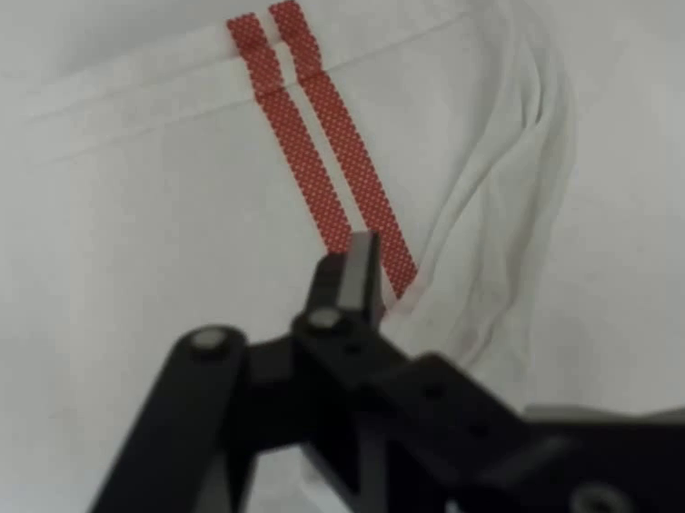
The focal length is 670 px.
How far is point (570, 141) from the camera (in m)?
0.236
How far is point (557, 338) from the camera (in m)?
0.240
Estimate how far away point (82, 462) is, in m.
0.219
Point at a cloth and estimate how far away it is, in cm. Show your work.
Pixel: (360, 110)
Opposite edges: (43, 263), (571, 156)
Span in the image = sqrt((571 - 43)**2 + (263 - 156)**2) = 539 px
Actual span ~ 17.9 cm
Depth = focal length * actual span / span in the image = 670 * 17.9 / 539 = 22.3 cm
